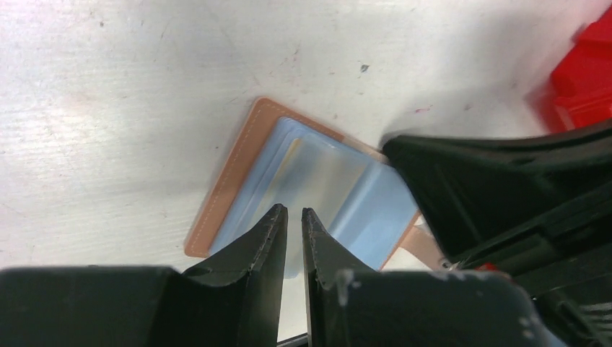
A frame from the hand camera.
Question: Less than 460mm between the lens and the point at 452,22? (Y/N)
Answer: Y.

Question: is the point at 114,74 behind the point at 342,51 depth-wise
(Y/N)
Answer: N.

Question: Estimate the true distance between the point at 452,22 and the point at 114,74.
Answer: About 184mm.

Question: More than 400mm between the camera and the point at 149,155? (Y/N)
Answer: N.

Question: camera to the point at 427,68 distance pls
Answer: About 193mm.

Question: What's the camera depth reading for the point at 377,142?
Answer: About 205mm.

